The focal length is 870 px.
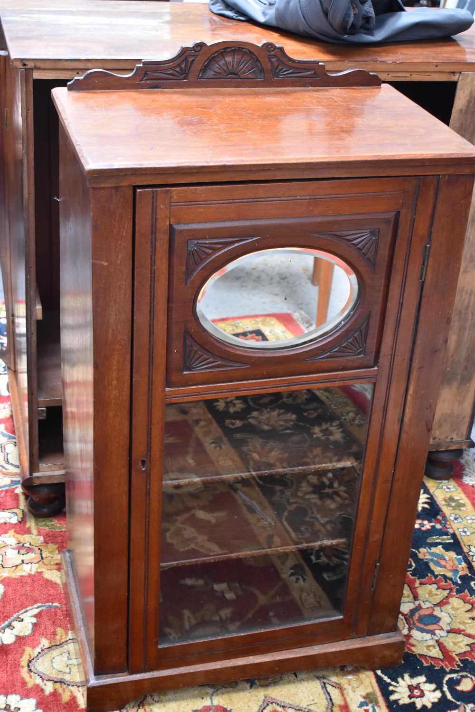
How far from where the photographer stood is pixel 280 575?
1.55 meters

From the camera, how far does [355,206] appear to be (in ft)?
4.05

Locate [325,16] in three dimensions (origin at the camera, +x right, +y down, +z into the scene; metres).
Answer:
(0.17, -0.64, 1.64)

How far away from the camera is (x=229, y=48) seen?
4.43 ft

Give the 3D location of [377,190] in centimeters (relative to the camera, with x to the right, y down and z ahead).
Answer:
(20, -24, 123)

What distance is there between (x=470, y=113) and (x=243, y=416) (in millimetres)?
841

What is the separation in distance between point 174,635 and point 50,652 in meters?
0.29

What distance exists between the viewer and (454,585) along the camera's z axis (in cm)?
188

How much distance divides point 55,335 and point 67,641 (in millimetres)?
729

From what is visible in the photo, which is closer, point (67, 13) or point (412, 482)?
point (412, 482)

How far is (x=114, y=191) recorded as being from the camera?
3.68 ft

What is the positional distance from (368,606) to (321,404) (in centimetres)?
44

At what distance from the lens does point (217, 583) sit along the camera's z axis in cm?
153

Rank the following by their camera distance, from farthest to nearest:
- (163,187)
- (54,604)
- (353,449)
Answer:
1. (54,604)
2. (353,449)
3. (163,187)

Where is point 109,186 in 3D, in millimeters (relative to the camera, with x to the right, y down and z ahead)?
(-165, -217, 1114)

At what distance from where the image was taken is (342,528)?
4.98 ft

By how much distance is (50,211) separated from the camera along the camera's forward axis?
2.08m

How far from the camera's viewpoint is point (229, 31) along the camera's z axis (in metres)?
1.80

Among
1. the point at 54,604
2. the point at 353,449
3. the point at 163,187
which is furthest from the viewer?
the point at 54,604

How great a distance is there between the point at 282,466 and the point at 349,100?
616mm

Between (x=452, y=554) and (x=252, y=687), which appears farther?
(x=452, y=554)

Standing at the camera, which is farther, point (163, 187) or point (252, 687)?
point (252, 687)

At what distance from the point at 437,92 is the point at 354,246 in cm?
85
